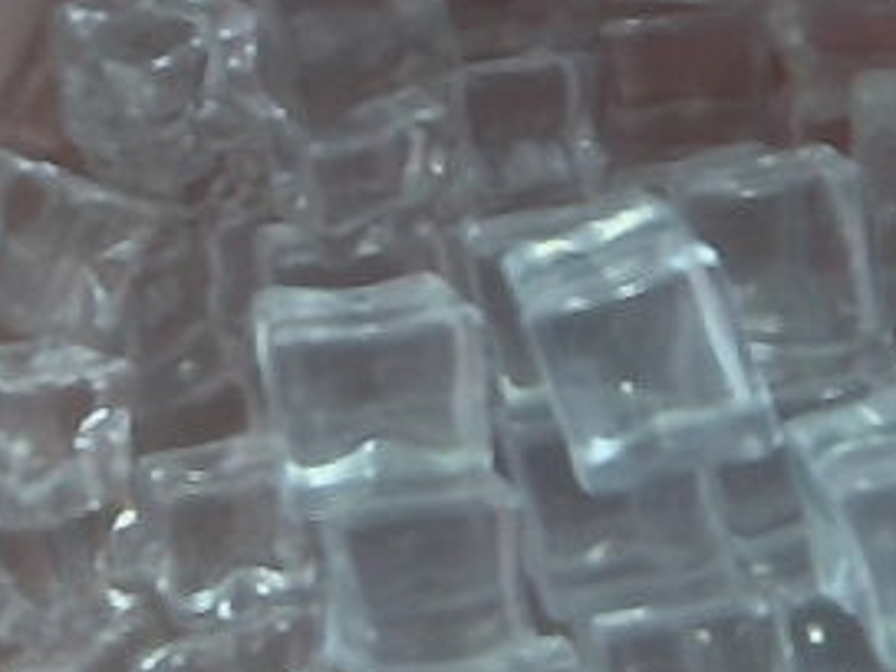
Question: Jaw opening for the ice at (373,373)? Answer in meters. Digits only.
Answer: 0.026

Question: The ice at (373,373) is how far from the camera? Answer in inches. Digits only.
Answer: 7.2

